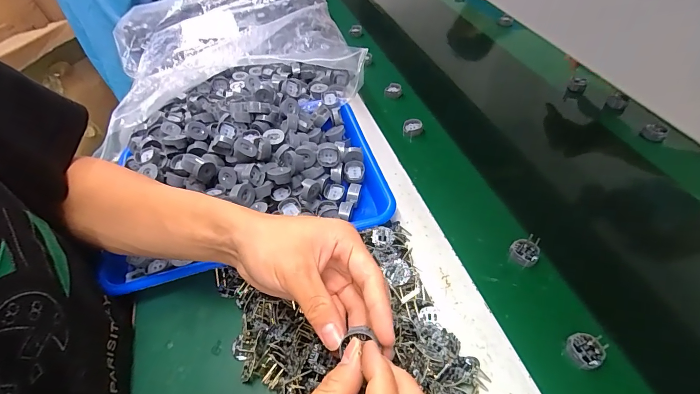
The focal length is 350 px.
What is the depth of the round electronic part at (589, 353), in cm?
32.4
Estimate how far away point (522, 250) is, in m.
0.384
